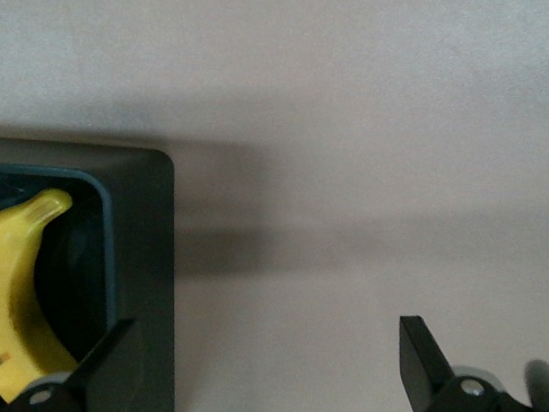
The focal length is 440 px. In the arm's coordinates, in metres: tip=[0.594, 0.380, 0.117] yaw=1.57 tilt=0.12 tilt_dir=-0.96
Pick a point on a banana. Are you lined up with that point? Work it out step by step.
Banana: pixel (15, 344)
Spot straight below the gripper: (298, 227)
Error right in the image ≈ -0.162 m
Error up in the image ≈ -0.058 m
Image right, in the arm's axes = (cos(yaw), sin(yaw)) = (cos(1.57), sin(1.57)) = (0.001, 1.000)
Image up, in the arm's axes = (-sin(yaw), cos(yaw)) = (-1.000, 0.001)
Move = error right * image right + error up * image up = -0.162 * (0.001, 1.000) + (-0.058) * (-1.000, 0.001) = (0.058, -0.162) m
New position = tip + move = (0.594, 0.380) + (0.058, -0.162) = (0.652, 0.218) m
Distance to move = sqrt(0.058^2 + (-0.162)^2) = 0.172 m
Lined up (within 0.02 m)? 0.172 >= 0.02, so no
